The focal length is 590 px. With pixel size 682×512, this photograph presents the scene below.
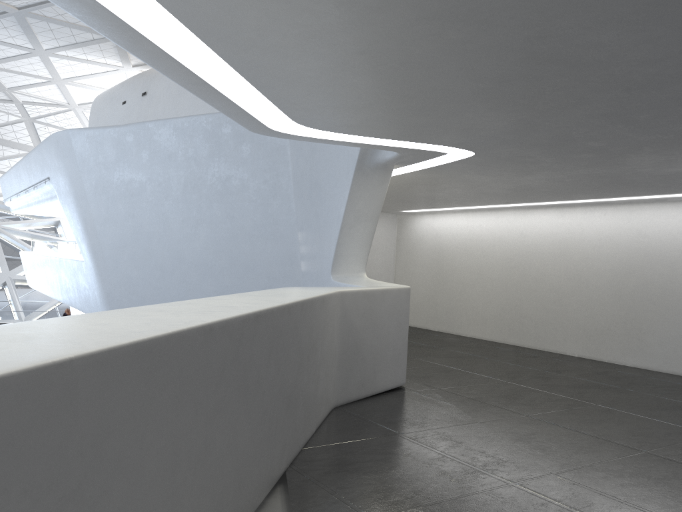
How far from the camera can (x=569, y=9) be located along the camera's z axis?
394 cm

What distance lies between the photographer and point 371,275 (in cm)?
2032

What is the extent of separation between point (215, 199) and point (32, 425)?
13676 millimetres

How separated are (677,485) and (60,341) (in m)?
6.08

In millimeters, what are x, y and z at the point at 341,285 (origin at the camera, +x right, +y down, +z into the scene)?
(6, 565, 11525)

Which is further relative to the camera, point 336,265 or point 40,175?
point 40,175

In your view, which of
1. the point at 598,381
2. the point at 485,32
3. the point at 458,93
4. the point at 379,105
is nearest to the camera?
the point at 485,32

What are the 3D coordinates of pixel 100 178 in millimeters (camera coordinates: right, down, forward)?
(-7231, -2337, 17789)

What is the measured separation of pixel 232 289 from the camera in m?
15.1

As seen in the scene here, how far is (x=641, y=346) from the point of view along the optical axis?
13589mm

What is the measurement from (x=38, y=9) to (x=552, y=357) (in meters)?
30.6

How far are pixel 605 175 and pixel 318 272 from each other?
5942 mm

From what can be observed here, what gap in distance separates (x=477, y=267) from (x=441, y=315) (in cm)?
212

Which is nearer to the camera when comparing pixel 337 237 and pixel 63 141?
pixel 337 237

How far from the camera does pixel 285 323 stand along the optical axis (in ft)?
18.1

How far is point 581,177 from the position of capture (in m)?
10.9

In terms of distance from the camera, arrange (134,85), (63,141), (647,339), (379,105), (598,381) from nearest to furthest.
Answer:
(379,105) < (598,381) < (647,339) < (63,141) < (134,85)

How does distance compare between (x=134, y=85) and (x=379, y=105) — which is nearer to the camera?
(x=379, y=105)

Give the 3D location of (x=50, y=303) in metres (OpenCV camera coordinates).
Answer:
(-20.32, 3.29, 41.38)

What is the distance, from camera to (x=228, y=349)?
4062 mm

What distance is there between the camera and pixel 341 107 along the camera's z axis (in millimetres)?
6479

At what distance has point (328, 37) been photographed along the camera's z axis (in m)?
4.46

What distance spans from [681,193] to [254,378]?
1084 cm
